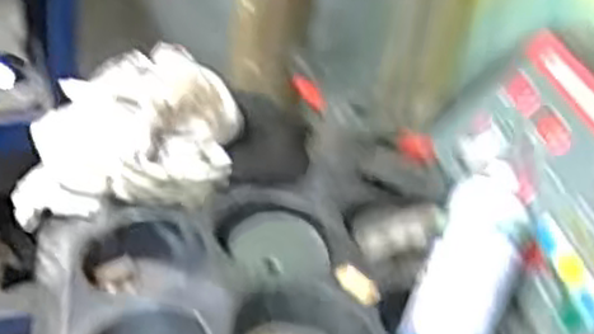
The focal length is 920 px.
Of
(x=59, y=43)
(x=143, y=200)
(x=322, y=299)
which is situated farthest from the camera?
(x=59, y=43)

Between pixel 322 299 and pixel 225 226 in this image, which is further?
pixel 225 226

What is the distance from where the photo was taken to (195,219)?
0.842 metres

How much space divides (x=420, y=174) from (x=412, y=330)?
0.609 ft

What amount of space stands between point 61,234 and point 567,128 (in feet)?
1.592

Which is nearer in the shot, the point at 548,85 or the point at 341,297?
the point at 341,297

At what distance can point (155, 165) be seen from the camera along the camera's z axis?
0.824 metres

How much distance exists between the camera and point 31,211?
34.17 inches

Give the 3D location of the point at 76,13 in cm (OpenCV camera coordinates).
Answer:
(-29.5, -20.7, 121.2)

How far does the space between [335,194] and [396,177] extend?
0.064 metres

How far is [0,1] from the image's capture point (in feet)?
4.386

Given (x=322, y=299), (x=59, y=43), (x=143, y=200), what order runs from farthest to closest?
(x=59, y=43) > (x=143, y=200) > (x=322, y=299)

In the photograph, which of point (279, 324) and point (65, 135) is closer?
point (279, 324)

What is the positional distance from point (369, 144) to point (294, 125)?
0.085 meters

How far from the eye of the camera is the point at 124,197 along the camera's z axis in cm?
84.9

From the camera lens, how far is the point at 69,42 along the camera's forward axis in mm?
1274

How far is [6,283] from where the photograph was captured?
5.001 feet

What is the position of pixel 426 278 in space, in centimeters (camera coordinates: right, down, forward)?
(10.5, 9.1, 75.0)

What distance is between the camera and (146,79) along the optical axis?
0.871 meters

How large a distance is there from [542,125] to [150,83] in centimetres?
37.7

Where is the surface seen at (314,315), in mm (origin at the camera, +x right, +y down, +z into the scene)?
(14, 123, 759)

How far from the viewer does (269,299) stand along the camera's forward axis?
76.5cm

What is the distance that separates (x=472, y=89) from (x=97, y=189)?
1.313ft
